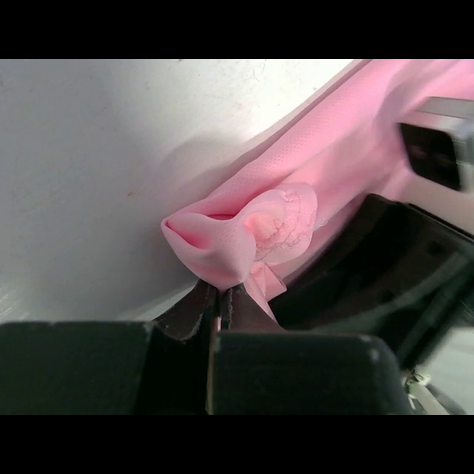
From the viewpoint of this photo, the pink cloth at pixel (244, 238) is twelve centimetres away.
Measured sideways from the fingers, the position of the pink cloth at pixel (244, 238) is one centimetre to the right.
